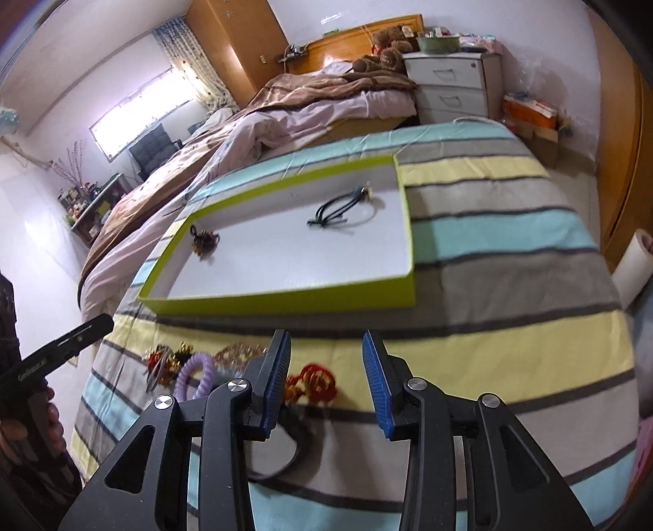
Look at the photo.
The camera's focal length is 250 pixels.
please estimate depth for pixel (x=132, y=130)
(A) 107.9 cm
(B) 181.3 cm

(B)

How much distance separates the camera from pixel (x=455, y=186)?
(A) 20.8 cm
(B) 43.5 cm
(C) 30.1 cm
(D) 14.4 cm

(A)

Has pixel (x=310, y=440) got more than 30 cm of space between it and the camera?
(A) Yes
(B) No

(B)

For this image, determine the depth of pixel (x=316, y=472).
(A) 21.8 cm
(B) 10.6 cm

(B)

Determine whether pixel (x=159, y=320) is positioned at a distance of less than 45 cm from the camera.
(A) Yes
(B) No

(A)

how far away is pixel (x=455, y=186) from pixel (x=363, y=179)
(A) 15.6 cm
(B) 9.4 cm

(B)

